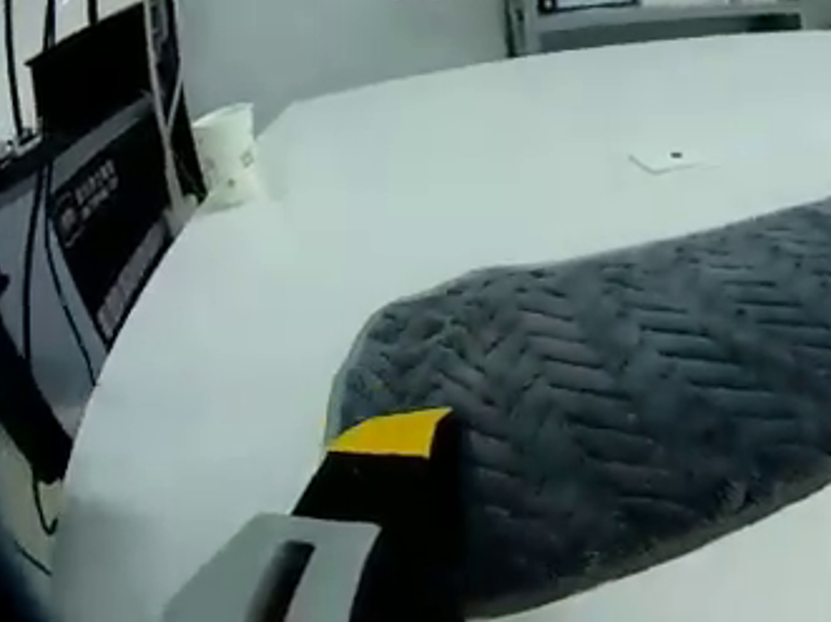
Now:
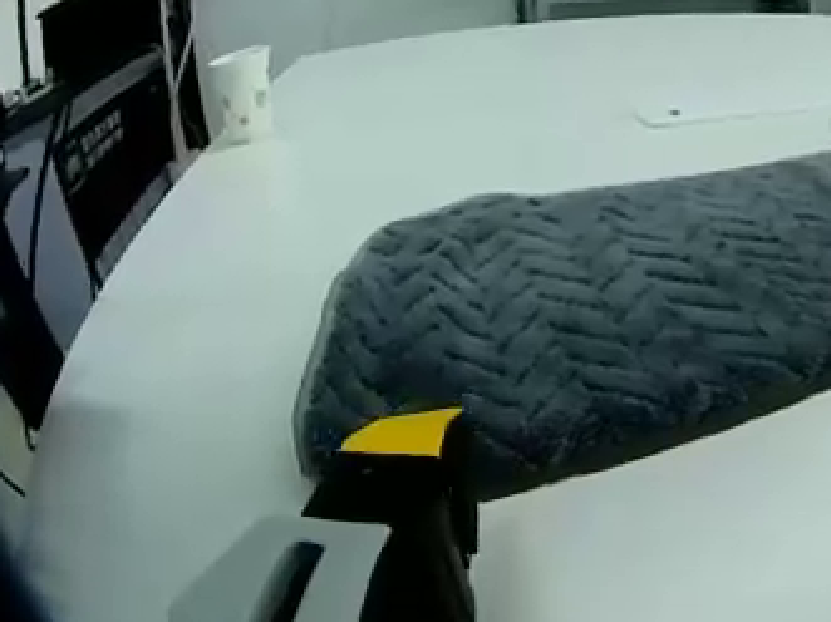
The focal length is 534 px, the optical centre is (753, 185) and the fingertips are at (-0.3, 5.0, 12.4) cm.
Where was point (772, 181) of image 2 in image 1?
[786, 234]
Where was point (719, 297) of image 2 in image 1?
[743, 376]
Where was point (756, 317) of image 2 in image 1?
[784, 396]
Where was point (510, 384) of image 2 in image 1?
[533, 492]
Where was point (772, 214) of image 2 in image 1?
[789, 273]
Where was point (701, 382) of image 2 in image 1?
[734, 479]
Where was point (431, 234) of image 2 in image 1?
[432, 316]
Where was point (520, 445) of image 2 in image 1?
[551, 561]
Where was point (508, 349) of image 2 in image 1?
[526, 451]
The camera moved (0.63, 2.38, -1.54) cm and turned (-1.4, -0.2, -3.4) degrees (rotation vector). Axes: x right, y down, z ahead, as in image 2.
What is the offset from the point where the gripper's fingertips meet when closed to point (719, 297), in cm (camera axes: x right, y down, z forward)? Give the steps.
Match in image 1: (743, 376)
Lens distortion: too large to triangulate
Estimated depth ≈ 22.1 cm
Right of the camera = (x - centre x) · depth / focal length = (719 - 753) · 22.1 / 534 = -1.4 cm
Down from the camera = (y - centre y) · depth / focal length = (297 - 185) · 22.1 / 534 = 4.6 cm
From the fingertips = (right, down, depth) - fingertips = (-1.4, 4.6, 22.1) - (-0.3, 5.0, 12.4) = (-1.1, -0.4, 9.7) cm
If I closed now, would that point be between the fingertips? no
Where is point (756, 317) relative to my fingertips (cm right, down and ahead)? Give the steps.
Match in image 1: (784, 396)
Lens distortion: too large to triangulate
Estimated depth ≈ 21.0 cm
Right of the camera = (x - centre x) · depth / focal length = (756 - 753) · 21.0 / 534 = 0.1 cm
Down from the camera = (y - centre y) · depth / focal length = (317 - 185) · 21.0 / 534 = 5.2 cm
From the fingertips = (right, down, depth) - fingertips = (0.1, 5.2, 21.0) - (-0.3, 5.0, 12.4) = (0.4, 0.2, 8.6) cm
If I closed now, would that point be between the fingertips? no
